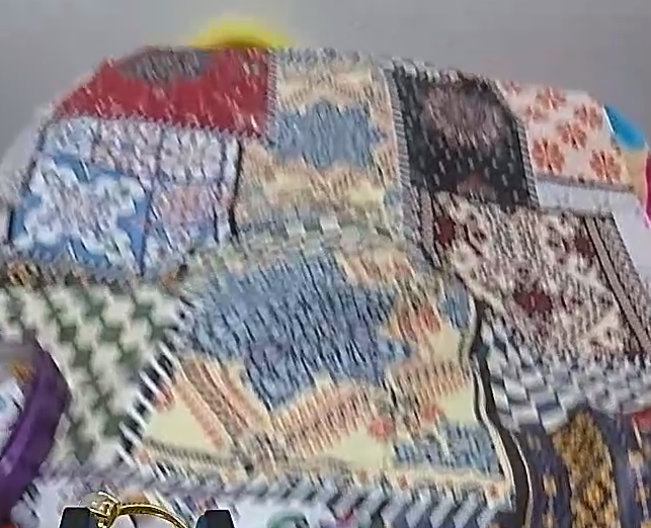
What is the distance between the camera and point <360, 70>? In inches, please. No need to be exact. Looks like 29 inches.
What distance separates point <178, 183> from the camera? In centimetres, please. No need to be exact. Point <178, 183> sits about 61 centimetres away.
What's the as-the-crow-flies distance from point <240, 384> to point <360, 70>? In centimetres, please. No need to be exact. The distance is about 53 centimetres.
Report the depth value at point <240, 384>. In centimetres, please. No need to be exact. 30 centimetres.
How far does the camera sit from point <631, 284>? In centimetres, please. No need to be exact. That's 55 centimetres.
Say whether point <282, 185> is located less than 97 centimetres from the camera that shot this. yes
